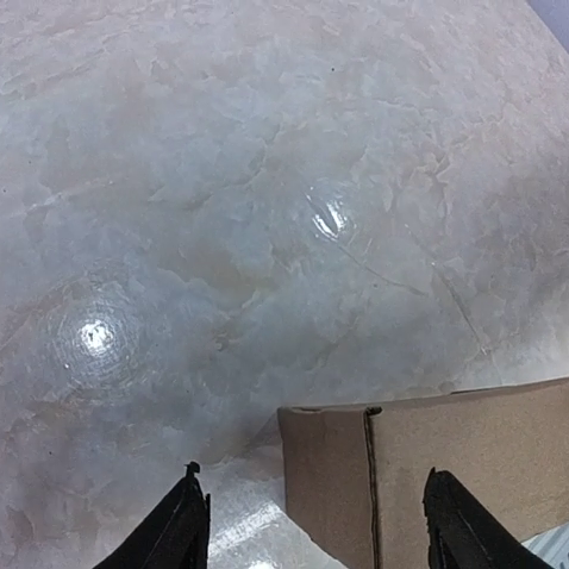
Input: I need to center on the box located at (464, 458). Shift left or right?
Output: right
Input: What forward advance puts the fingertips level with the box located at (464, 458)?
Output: 2.4 centimetres
